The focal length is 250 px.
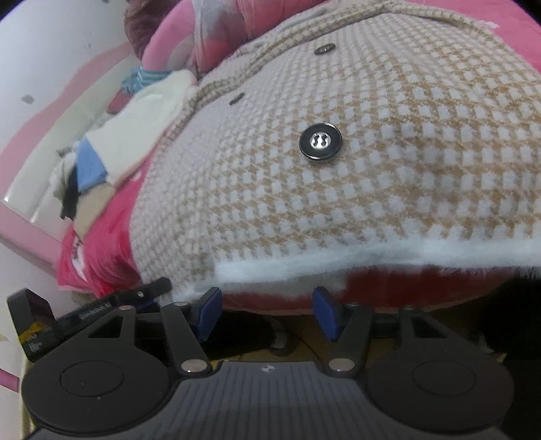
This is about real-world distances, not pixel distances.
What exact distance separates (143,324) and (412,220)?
0.129m

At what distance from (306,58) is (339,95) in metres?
0.124

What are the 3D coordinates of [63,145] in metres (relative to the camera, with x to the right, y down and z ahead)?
(-0.979, -0.413, 0.857)

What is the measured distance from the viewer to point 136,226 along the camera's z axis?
28.5 centimetres

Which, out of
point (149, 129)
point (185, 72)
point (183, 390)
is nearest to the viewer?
point (183, 390)

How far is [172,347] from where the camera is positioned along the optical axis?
6.4 cm

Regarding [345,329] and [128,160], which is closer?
[345,329]

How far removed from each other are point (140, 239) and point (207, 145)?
0.135 meters

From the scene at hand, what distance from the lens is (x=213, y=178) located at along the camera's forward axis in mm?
202

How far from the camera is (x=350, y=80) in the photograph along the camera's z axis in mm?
159

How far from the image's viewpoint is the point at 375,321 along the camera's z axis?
0.082 metres

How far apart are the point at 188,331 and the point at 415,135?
137 millimetres

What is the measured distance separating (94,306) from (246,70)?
1.266ft

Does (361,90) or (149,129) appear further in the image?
(149,129)

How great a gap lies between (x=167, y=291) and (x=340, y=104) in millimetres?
212

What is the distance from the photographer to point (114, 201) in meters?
0.458

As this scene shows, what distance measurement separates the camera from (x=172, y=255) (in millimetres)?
224

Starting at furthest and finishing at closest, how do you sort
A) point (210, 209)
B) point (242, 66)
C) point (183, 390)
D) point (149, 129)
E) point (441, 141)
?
point (149, 129) > point (242, 66) > point (210, 209) > point (441, 141) > point (183, 390)

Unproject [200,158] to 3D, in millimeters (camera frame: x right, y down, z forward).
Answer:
(-69, -73, 243)

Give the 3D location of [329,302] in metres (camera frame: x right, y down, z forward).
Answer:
(0.025, 0.030, 0.101)

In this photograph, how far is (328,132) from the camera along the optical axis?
141 mm

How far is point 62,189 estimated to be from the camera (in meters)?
0.532

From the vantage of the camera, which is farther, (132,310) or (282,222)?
(282,222)
